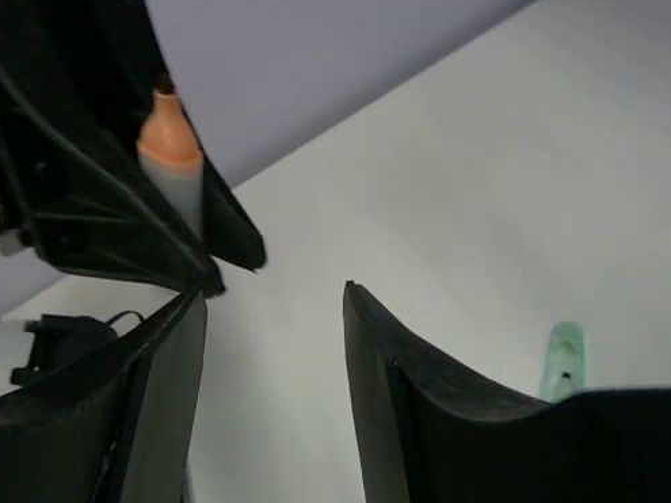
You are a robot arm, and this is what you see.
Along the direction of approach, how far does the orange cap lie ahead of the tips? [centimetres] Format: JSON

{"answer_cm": 5.0}

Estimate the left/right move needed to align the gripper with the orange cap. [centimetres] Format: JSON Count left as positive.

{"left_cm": 3.4}

